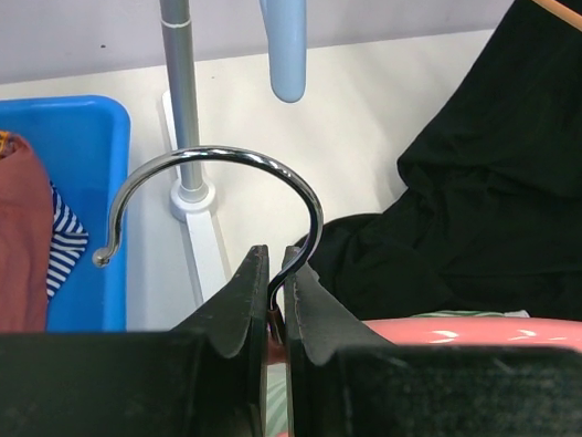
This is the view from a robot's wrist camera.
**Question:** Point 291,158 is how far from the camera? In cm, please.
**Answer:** 59.5 cm

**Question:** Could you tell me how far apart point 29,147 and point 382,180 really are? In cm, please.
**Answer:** 42.8 cm

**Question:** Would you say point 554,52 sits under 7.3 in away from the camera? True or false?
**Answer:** False

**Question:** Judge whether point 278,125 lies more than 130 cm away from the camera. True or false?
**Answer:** False

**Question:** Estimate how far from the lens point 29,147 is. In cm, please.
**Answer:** 43.8 cm

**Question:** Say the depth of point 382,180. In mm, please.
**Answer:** 589 mm

